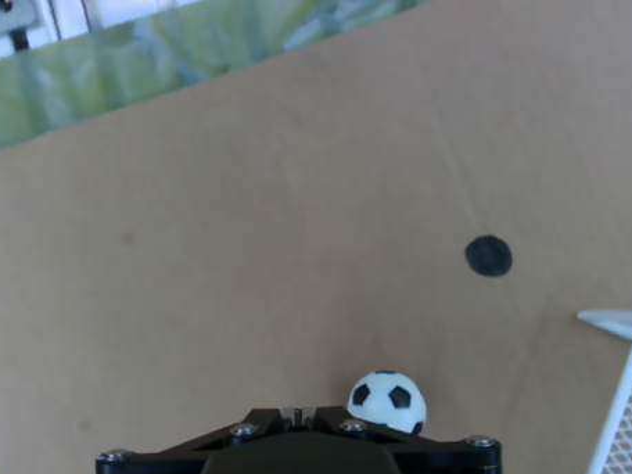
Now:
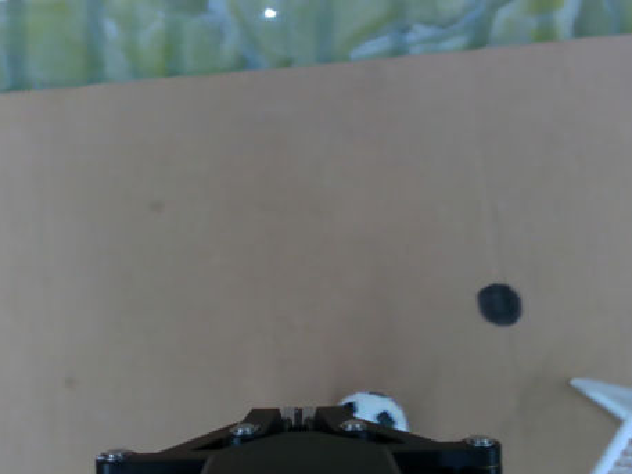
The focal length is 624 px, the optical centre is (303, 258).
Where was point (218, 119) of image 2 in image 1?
[169, 140]
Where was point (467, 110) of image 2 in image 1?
[411, 73]
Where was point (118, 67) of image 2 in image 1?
[61, 112]
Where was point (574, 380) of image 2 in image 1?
[580, 314]
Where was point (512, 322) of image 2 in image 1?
[505, 271]
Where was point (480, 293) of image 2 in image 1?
[467, 249]
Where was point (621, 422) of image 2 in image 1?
[631, 344]
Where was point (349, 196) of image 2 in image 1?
[314, 184]
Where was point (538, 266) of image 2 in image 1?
[516, 210]
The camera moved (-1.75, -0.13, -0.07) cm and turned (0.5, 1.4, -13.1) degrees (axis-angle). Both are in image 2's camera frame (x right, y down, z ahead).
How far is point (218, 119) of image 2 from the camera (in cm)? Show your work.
In image 1: (169, 140)
Lens distortion: small
Corrected for the turn = (169, 140) rotated by (-0.5, -1.4, 13.1) degrees = (183, 116)
Disparity in x = 183 - 218 = -35 px
Pixels from centre = 183 - 303 = -120 px
Depth = (focal length * move right - pixels from centre * move ahead) / disparity = (624 * (-1.75) - (-120) * (-0.07)) / (-35) = (-1092 - 8.4) / (-35) = -1100.4 / (-35) = 31.4 cm
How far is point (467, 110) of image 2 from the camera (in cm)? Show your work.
In image 1: (411, 73)
Lens distortion: small
Corrected for the turn = (411, 73) rotated by (-0.5, -1.4, 13.1) degrees = (433, 107)
Disparity in x = 433 - 467 = -34 px
Pixels from centre = 433 - 303 = 130 px
Depth = (focal length * move right - pixels from centre * move ahead) / disparity = (624 * (-1.75) - 130 * (-0.07)) / (-34) = (-1092 - (-9.1)) / (-34) = -1082.9 / (-34) = 31.9 cm
